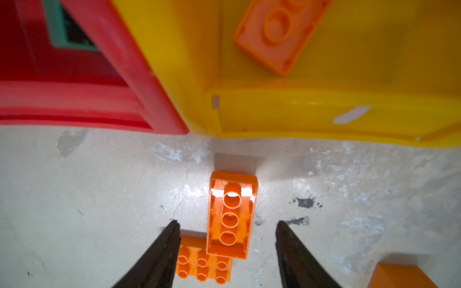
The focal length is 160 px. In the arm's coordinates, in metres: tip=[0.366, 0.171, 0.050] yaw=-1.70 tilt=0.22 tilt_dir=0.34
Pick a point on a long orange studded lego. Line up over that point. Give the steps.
Long orange studded lego: pixel (233, 188)
Where the gripper would land: (228, 212)
Offset right in the image ≈ 0.003 m
Offset up in the image ≈ 0.018 m
Image right, in the arm's axes = (cos(yaw), sin(yaw)) = (cos(-1.70), sin(-1.70)) = (-0.129, -0.992)
Image up, in the arm's axes = (-sin(yaw), cos(yaw)) = (0.992, -0.129)
Move = offset right × image right + offset up × image up = 0.003 × (-0.129, -0.992) + 0.018 × (0.992, -0.129) = (0.017, -0.005) m
Target = tip + move = (0.366, 0.171) + (0.017, -0.005) = (0.383, 0.166) m
Distance to move = √(0.017² + (-0.005)²) = 0.018 m
Lined up to begin with (within 0.02 m)? 0.018 < 0.02, so yes
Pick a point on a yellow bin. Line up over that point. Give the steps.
Yellow bin: pixel (367, 58)
Where the gripper would land: (228, 212)
Offset right in the image ≈ 0.075 m
Offset up in the image ≈ 0.091 m
Image right, in the arm's axes = (cos(yaw), sin(yaw)) = (cos(-1.70), sin(-1.70)) = (-0.129, -0.992)
Image up, in the arm's axes = (-sin(yaw), cos(yaw)) = (0.992, -0.129)
Move = offset right × image right + offset up × image up = 0.075 × (-0.129, -0.992) + 0.091 × (0.992, -0.129) = (0.081, -0.086) m
Target = tip + move = (0.366, 0.171) + (0.081, -0.086) = (0.447, 0.085) m
Distance to move = √(0.081² + (-0.086)²) = 0.118 m
Lined up to begin with (within 0.02 m)? 0.118 ≥ 0.02, so no
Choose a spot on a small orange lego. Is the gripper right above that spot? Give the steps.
Small orange lego: pixel (277, 25)
Where the gripper would land: (228, 212)
Offset right in the image ≈ 0.024 m
Offset up in the image ≈ 0.104 m
Image right, in the arm's axes = (cos(yaw), sin(yaw)) = (cos(-1.70), sin(-1.70)) = (-0.129, -0.992)
Image up, in the arm's axes = (-sin(yaw), cos(yaw)) = (0.992, -0.129)
Move = offset right × image right + offset up × image up = 0.024 × (-0.129, -0.992) + 0.104 × (0.992, -0.129) = (0.100, -0.037) m
Target = tip + move = (0.366, 0.171) + (0.100, -0.037) = (0.466, 0.134) m
Distance to move = √(0.100² + (-0.037)²) = 0.107 m
Lined up (within 0.02 m)? 0.107 ≥ 0.02, so no
